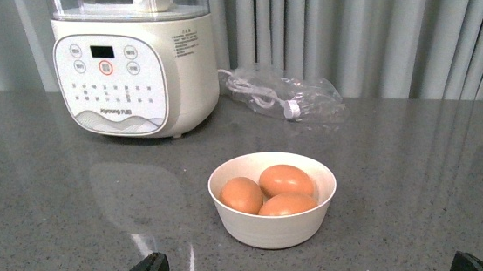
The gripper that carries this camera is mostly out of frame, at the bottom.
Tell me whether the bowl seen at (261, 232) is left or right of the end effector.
left
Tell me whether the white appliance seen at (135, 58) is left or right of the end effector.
left
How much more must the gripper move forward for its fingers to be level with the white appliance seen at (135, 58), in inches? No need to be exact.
15 inches
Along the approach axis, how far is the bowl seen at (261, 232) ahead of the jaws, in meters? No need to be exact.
0.16 meters
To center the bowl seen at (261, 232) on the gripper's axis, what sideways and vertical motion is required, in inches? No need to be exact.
1 inch left; 4 inches down
